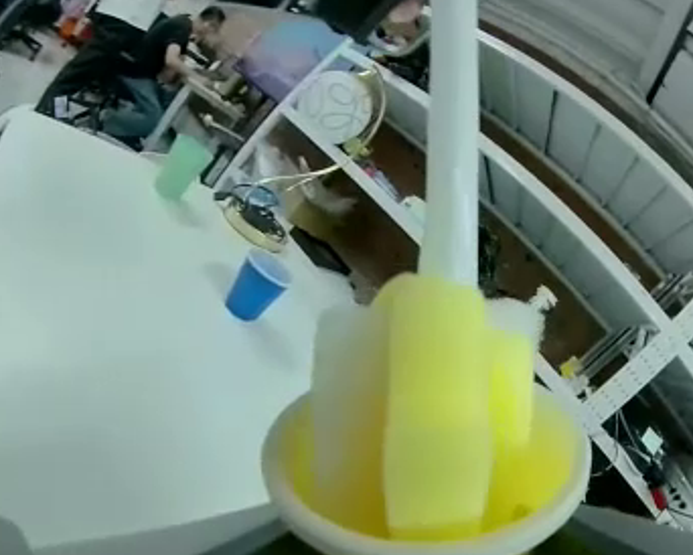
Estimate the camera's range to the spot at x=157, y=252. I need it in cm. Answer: About 39.5 centimetres.
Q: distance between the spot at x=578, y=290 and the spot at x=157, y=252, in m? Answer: About 1.638 metres.
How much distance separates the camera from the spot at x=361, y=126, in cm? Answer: About 58.4 centimetres.
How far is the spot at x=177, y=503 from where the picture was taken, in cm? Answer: About 16.7 centimetres.
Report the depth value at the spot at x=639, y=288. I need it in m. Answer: About 0.706 metres.
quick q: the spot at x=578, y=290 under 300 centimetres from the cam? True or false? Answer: True.
